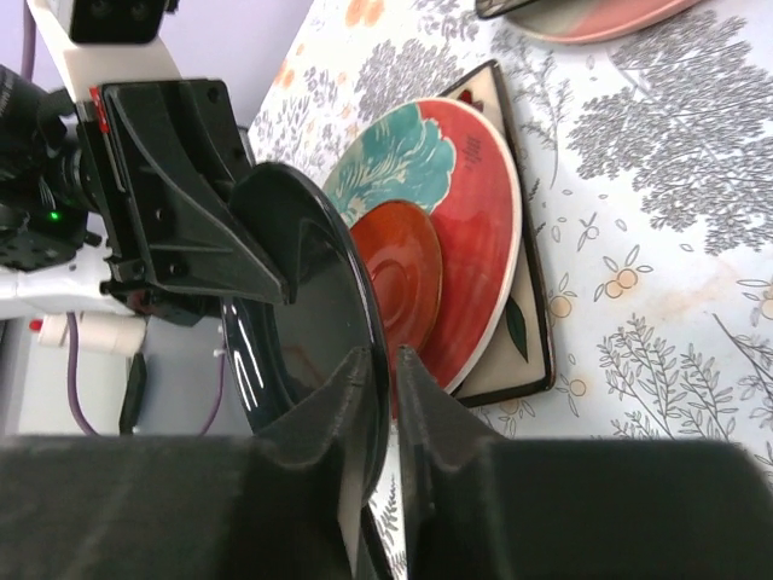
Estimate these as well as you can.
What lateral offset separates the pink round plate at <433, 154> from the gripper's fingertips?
Right 3 cm.

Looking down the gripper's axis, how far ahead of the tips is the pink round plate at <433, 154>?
19 cm.

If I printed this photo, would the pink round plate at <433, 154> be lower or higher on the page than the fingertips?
Higher.

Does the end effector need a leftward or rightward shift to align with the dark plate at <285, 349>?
Left.

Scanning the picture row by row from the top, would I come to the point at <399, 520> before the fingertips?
No.

